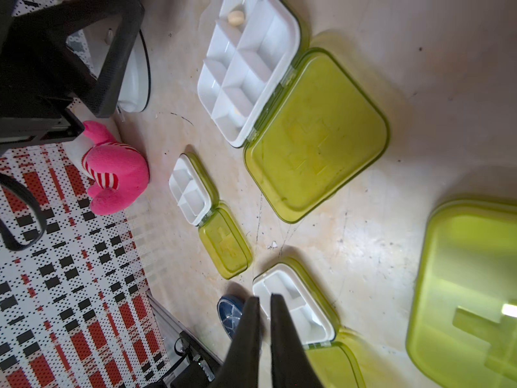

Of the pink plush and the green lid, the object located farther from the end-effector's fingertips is the pink plush.
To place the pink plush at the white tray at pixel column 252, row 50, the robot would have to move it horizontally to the right in the image.
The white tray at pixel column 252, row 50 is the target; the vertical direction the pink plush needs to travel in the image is up.
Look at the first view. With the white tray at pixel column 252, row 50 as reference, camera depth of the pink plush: farther.
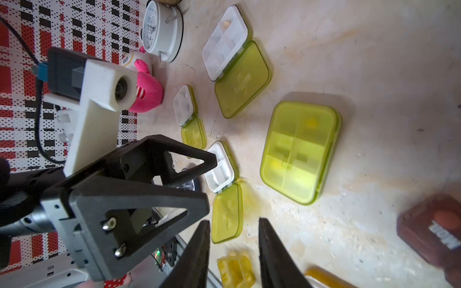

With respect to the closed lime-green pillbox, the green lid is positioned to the left in the frame.
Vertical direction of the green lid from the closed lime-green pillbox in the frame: down
